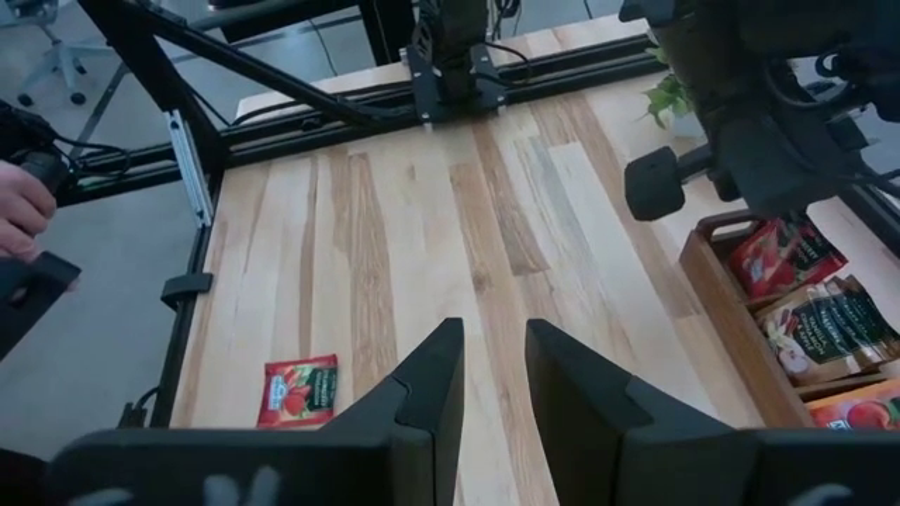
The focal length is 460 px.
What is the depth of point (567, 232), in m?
0.509
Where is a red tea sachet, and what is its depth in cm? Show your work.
Position in the image: (301, 380)
Opposite edges: (265, 390), (335, 390)
Size in the image = 335 - 265 = 70 px
True size ≈ 7.0 cm
Distance = focal length · true size / size in the image = 460 · 7.0 / 70 = 46.0 cm
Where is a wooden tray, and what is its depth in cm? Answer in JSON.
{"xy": [779, 398], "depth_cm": 34.3}
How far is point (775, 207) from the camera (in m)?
0.266
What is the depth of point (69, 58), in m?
2.661
